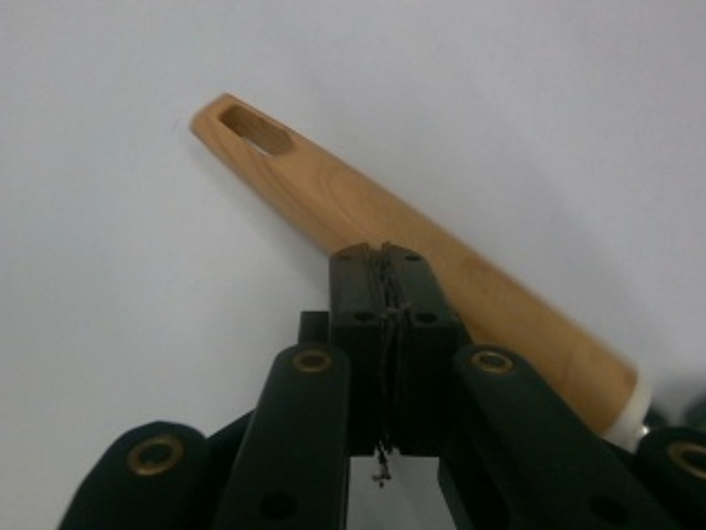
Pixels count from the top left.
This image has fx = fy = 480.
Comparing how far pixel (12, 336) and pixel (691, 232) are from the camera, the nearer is pixel (12, 336).
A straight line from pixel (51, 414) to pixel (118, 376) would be 1.6 centimetres long.
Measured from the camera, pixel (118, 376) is 10.9 centimetres away.
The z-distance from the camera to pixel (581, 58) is 15.3 centimetres.
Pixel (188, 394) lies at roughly 10.9 centimetres from the camera.
